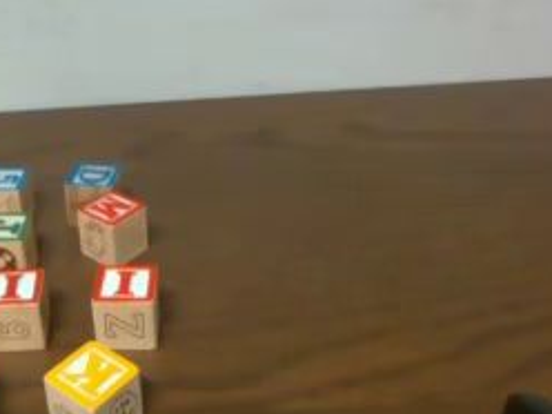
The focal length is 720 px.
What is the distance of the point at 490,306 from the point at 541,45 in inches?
13.45

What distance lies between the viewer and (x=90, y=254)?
16.43 inches

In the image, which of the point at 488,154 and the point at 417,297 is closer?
the point at 417,297

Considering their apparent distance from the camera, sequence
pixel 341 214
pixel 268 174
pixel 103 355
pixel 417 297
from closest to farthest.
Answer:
pixel 103 355 < pixel 417 297 < pixel 341 214 < pixel 268 174

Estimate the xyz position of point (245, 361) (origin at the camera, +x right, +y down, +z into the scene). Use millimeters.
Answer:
(-16, 74, 353)

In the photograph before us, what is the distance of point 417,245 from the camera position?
1.462 feet

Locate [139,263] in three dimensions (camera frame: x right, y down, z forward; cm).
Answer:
(-8.0, 3.3, 41.6)

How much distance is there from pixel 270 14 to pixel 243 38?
0.093 feet

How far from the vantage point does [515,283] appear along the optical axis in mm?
421

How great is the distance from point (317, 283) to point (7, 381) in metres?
0.174

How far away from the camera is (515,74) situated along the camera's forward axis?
2.223 ft

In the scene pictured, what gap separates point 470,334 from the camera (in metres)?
0.382

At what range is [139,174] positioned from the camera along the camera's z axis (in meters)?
0.506

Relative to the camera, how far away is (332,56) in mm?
634

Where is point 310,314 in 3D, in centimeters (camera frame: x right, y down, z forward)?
(1.6, 5.6, 38.7)

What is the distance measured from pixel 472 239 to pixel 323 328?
125 mm

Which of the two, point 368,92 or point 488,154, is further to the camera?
point 368,92

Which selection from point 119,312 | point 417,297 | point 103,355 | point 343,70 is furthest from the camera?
point 343,70

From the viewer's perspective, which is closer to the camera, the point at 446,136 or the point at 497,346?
the point at 497,346

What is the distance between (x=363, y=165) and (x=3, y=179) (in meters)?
0.249

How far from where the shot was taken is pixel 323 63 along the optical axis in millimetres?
636

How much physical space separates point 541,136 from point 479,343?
0.252m

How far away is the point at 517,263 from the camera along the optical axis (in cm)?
43.8
